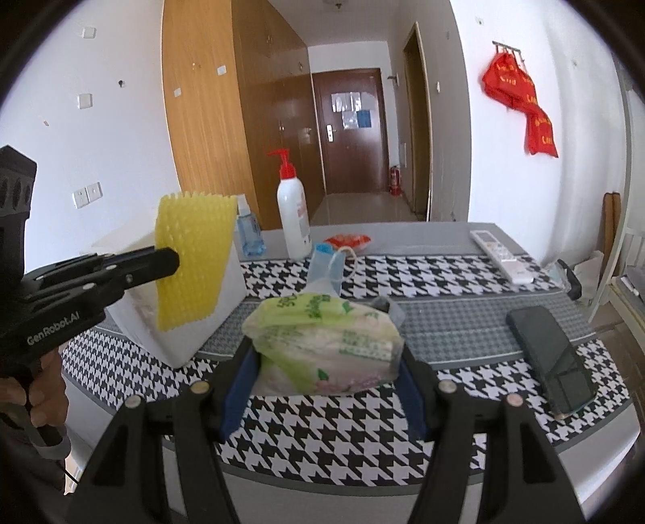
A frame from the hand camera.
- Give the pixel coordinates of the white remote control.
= (x=500, y=250)
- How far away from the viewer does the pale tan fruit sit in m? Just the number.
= not found
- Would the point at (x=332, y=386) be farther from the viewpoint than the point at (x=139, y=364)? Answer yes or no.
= no
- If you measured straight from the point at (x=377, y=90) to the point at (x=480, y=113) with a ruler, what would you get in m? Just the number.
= 2.726
